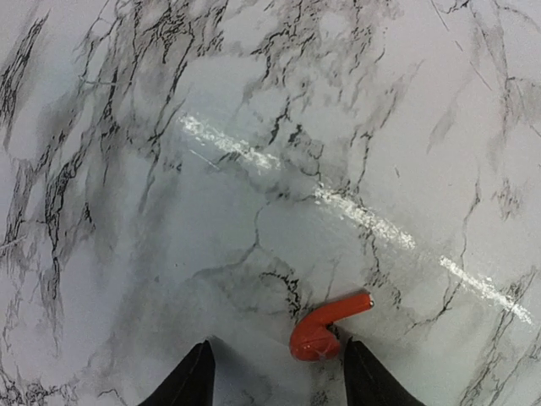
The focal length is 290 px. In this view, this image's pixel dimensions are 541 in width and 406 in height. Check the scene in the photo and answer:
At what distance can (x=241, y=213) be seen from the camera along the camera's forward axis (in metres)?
0.094

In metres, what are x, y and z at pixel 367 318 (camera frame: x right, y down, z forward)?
(0.033, 0.039, 0.094)

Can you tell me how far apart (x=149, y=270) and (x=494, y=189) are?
0.135 m

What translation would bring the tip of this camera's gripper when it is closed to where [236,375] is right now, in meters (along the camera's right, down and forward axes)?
(-0.016, 0.011, 0.004)

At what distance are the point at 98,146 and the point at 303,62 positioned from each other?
0.083 metres

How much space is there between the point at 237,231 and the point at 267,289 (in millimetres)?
22

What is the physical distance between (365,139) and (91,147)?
0.103 meters

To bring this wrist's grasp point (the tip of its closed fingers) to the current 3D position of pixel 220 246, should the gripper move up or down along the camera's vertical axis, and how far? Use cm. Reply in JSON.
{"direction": "up", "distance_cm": 4.0}

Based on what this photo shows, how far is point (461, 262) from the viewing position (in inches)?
3.59

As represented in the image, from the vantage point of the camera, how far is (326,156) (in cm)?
9.1

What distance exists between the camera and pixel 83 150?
95 millimetres

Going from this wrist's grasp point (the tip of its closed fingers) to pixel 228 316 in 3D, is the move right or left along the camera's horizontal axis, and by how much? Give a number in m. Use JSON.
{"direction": "left", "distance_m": 0.018}

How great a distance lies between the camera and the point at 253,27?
0.090 m

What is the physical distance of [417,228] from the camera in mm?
91

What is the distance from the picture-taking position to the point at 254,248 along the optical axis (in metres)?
0.094

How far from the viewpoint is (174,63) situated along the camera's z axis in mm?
92

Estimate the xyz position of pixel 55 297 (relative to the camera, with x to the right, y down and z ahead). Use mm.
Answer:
(-101, 40, 99)

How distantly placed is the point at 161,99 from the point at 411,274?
110mm

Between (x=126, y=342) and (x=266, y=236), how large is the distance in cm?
7.5

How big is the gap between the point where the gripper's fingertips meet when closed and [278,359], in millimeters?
4

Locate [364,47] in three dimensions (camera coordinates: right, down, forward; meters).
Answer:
(0.032, -0.058, 0.089)

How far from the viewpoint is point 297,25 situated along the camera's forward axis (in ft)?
0.292
